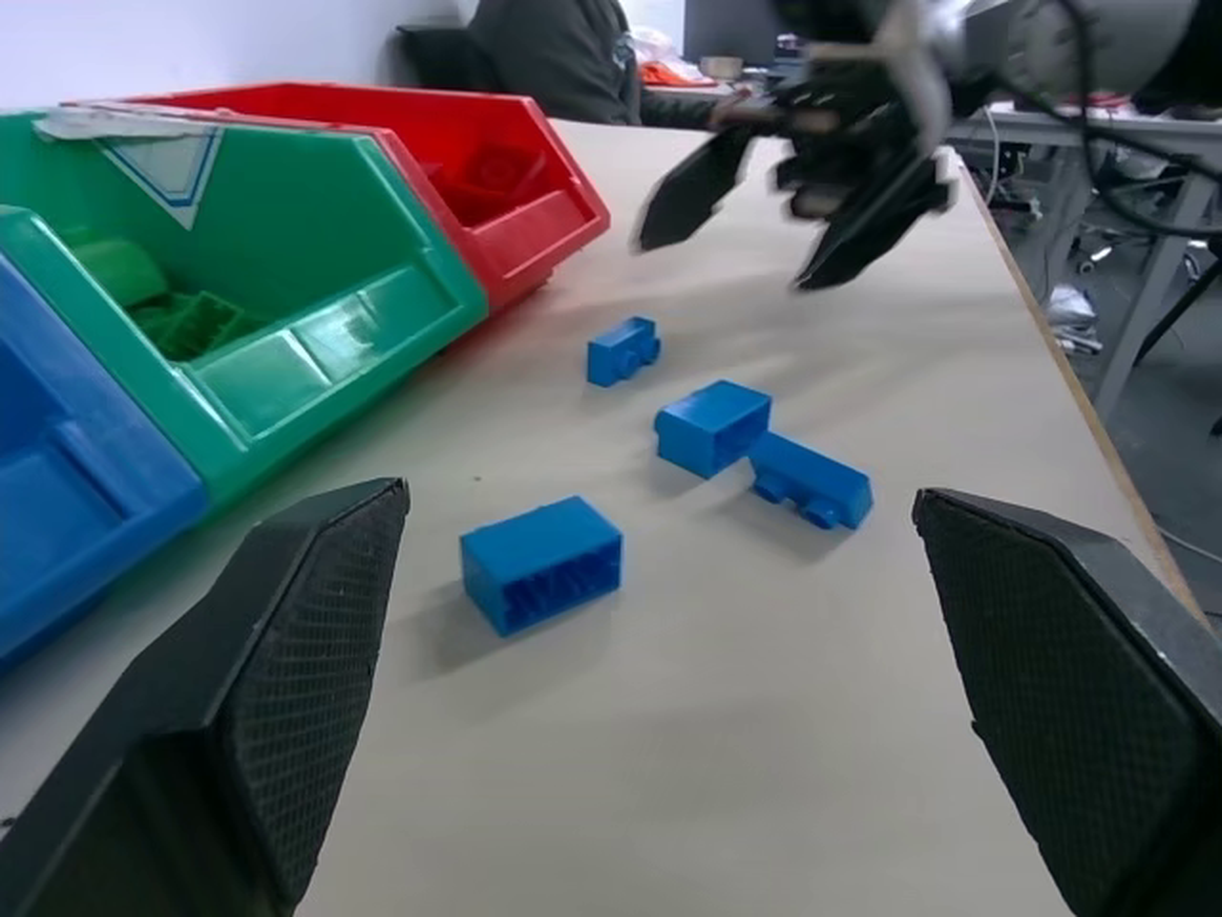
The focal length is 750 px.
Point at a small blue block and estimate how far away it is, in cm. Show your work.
Position in the image: (829, 491)
Opposite edges: (751, 455), (867, 513)
Size in the image = sqrt((867 - 751)^2 + (513 - 455)^2) = 130 px
Real size ≈ 3.6 cm
Depth = focal length * real size / size in the image = 750 * 3.6 / 130 = 20.8 cm
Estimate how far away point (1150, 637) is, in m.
0.06
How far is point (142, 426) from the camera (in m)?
0.15
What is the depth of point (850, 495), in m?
0.20
